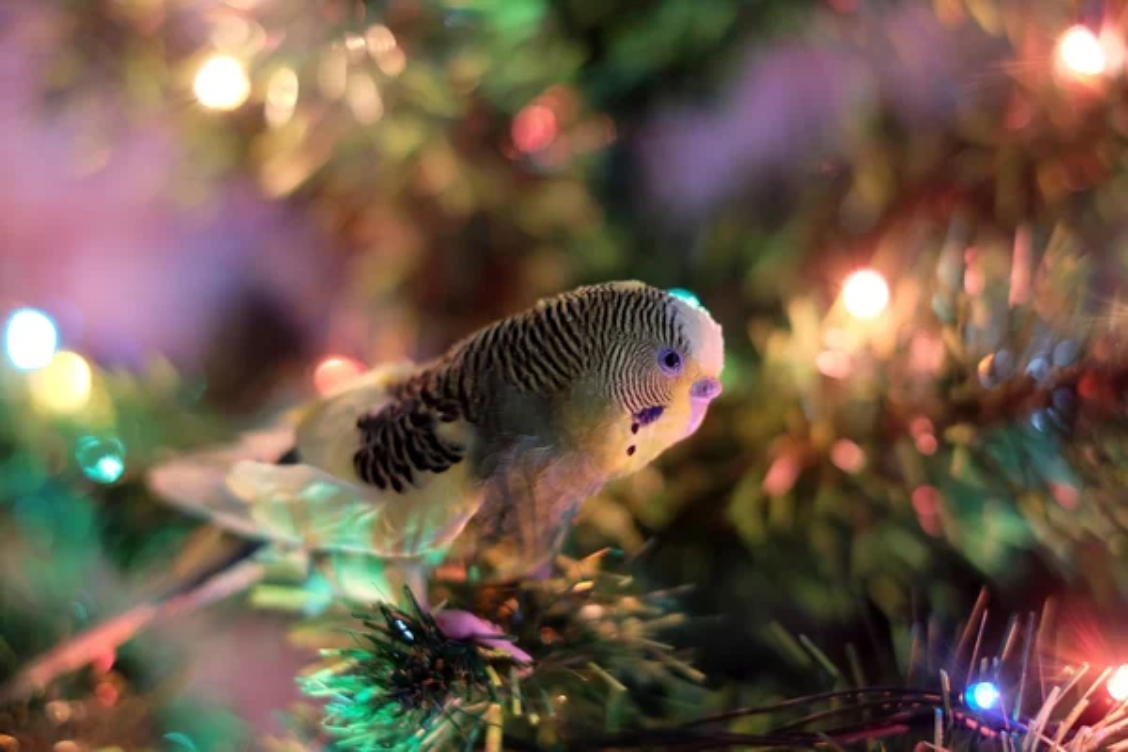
Which of these two is further from the camera: the spot at pixel column 1115, row 219, the parrot? Reply in plain English.
My answer is the spot at pixel column 1115, row 219.
Camera distance of the spot at pixel column 427, row 416? Reply in plain English.
Looks like 20.0cm.
Given 30cm, is the spot at pixel column 1063, row 482 nearer the camera than that? (yes/no)
Yes
